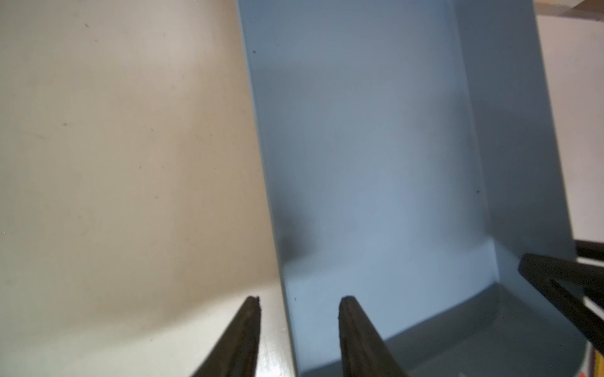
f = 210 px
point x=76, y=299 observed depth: 9.0 centimetres
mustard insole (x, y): Not in frame
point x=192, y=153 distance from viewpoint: 10.6 centimetres
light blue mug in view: No
